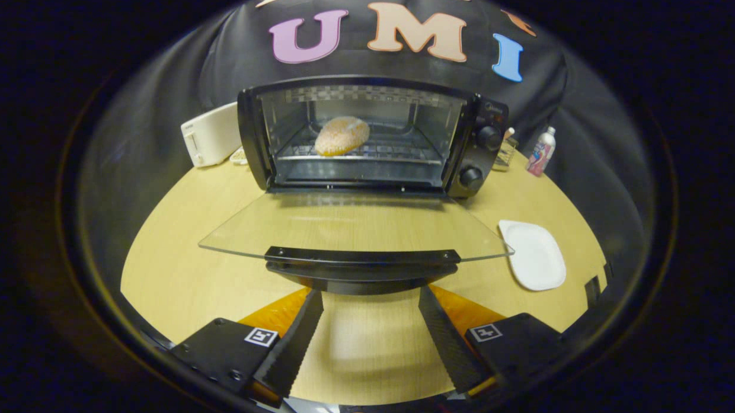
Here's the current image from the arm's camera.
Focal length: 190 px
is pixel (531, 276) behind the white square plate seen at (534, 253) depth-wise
no

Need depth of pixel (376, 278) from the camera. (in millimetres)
105 mm

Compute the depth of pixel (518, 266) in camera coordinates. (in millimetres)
195 mm

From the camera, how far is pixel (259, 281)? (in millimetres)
171 mm

